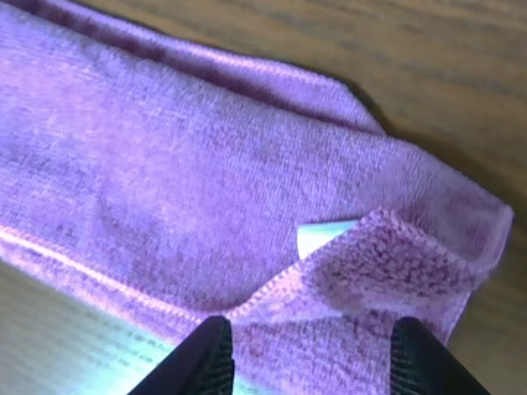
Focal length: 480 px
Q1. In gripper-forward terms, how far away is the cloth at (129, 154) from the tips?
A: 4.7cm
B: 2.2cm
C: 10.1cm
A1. C

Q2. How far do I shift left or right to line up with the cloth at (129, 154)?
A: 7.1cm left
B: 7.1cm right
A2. A

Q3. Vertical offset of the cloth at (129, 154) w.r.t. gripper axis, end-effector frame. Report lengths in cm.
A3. 0.3cm up

